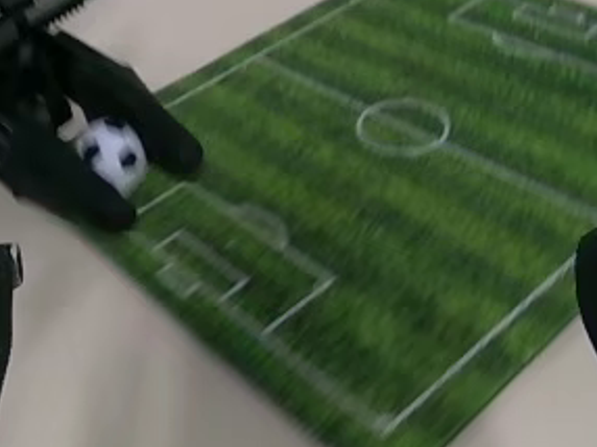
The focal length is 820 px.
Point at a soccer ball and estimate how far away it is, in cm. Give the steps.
Position in the image: (109, 149)
Endpoints: (87, 125), (143, 181)
Size in the image = √((143 − 87)² + (181 − 125)²) = 79 px
Actual size ≈ 2.4 cm
Distance = focal length × actual size ÷ size in the image = 820 × 2.4 ÷ 79 = 24.9 cm
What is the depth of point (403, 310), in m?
0.246
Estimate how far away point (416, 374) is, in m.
0.227
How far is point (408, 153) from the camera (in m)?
0.304
